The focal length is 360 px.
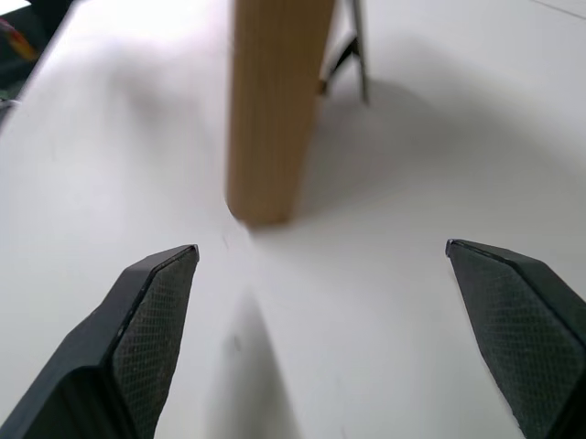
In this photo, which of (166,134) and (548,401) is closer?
(548,401)

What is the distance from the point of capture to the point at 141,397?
0.06 metres

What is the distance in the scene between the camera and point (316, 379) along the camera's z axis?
10.8 centimetres

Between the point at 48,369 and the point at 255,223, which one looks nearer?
the point at 48,369

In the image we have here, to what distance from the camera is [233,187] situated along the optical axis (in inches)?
5.74

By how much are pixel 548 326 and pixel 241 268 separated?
98 millimetres

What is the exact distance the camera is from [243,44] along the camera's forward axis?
10.5 centimetres

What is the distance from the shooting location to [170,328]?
0.08 meters

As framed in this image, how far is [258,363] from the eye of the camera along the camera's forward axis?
0.375 feet

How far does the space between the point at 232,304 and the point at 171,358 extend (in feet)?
0.17

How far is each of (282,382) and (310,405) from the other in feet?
0.04

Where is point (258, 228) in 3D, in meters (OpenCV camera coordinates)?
(-0.012, 0.004, 0.151)

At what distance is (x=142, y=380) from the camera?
65 millimetres

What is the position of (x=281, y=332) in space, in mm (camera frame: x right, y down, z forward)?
(-2, 37, 119)

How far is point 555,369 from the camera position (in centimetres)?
6.2

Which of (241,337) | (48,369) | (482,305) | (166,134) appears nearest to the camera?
(48,369)

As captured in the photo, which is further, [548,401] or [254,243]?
[254,243]

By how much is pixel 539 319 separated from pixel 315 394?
0.06 meters

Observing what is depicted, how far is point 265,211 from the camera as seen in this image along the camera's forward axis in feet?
0.49

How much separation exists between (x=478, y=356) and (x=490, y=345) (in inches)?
0.65

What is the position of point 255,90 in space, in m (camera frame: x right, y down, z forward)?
(-0.010, -0.041, 0.113)

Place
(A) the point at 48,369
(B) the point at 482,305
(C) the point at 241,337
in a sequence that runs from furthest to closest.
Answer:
(C) the point at 241,337 > (B) the point at 482,305 > (A) the point at 48,369

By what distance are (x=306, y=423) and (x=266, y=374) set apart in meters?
0.02
